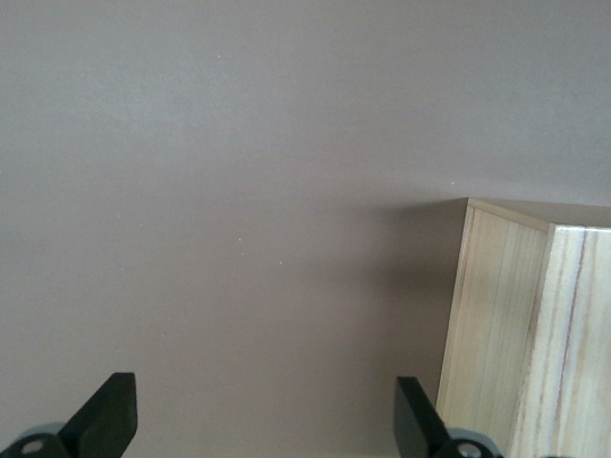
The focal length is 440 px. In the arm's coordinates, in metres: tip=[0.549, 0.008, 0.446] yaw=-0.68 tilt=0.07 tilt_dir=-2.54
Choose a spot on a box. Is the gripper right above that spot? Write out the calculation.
Box: at (562, 345)
Spot straight below the gripper: (293, 228)
Error right in the picture ≈ 0.264 m
Error up in the picture ≈ -0.088 m
Picture right, in the arm's axes = (cos(yaw), sin(yaw)) = (cos(-0.68), sin(-0.68)) = (0.778, -0.629)
Picture up, in the arm's axes = (-sin(yaw), cos(yaw)) = (0.629, 0.778)
Move = error right · picture right + error up · picture up = 0.264 · (0.778, -0.629) + (-0.088) · (0.629, 0.778) = (0.150, -0.235) m
Goal = tip + move = (0.549, 0.008) + (0.150, -0.235) = (0.699, -0.227) m
Length of the move = √(0.150² + (-0.235)²) = 0.279 m
Lined up (within 0.02 m)? 0.279 ≥ 0.02, so no
